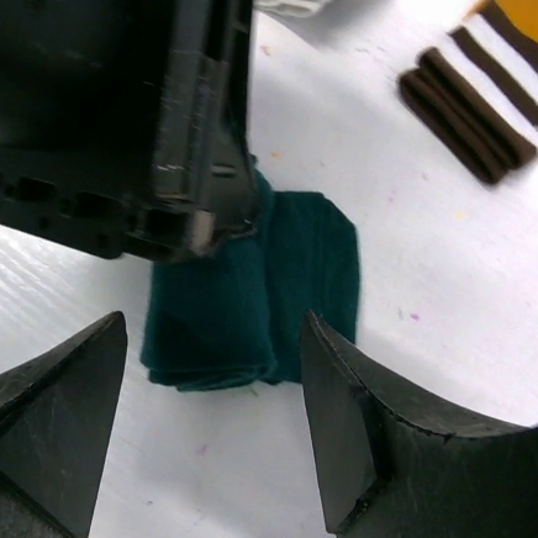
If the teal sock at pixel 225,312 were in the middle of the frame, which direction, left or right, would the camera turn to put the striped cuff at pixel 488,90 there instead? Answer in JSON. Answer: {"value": "right"}
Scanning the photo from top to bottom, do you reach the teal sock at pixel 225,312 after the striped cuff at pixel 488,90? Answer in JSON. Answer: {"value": "yes"}
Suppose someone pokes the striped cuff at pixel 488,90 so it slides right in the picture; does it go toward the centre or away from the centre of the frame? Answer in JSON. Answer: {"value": "away from the centre"}
